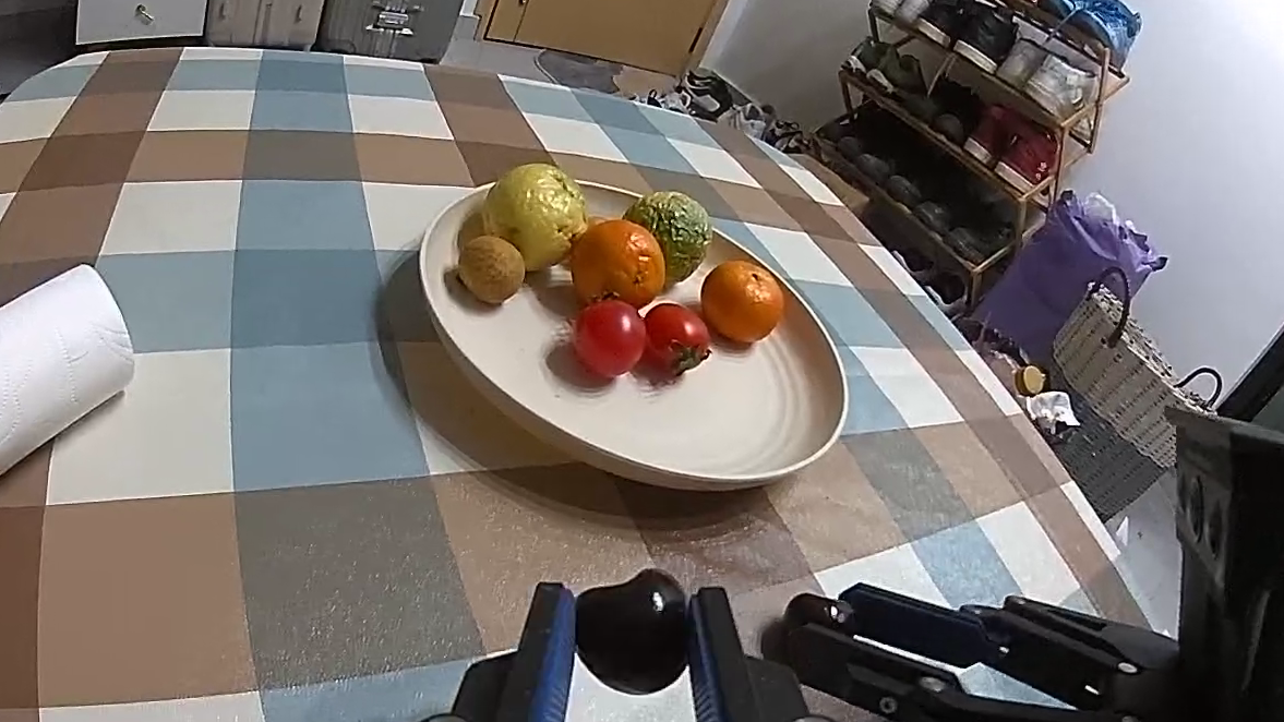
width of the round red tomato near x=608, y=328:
2.8 cm
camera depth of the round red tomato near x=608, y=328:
25.5 cm
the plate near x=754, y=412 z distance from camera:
29.7 cm
